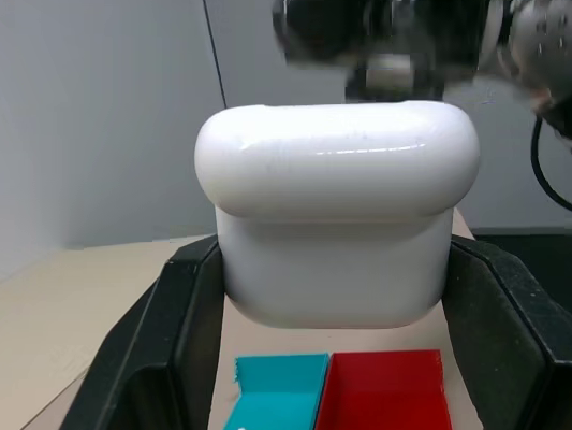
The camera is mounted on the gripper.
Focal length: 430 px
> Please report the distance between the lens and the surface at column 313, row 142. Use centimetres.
Maybe 7.1 cm.
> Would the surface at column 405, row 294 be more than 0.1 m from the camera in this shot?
Nope.
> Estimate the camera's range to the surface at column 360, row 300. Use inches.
Approximately 3.4 in.
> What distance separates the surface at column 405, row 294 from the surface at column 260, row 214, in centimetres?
Roughly 3.5 cm in a straight line.
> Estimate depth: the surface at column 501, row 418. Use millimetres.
It's roughly 65 mm from the lens.
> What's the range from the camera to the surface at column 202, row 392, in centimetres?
The depth is 7.1 cm.
